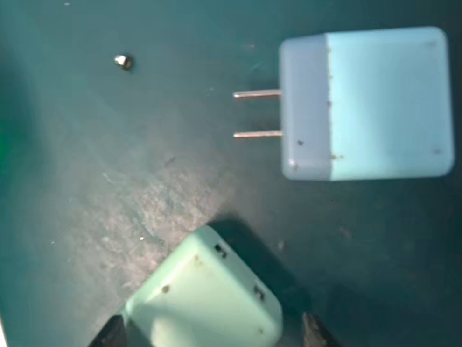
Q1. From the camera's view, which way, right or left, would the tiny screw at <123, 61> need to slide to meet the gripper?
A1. right

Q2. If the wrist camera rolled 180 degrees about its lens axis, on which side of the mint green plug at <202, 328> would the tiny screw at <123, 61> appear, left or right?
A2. right

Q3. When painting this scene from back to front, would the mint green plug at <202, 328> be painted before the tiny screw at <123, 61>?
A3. no

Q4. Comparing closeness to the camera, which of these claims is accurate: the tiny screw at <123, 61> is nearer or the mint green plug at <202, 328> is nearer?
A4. the mint green plug is nearer

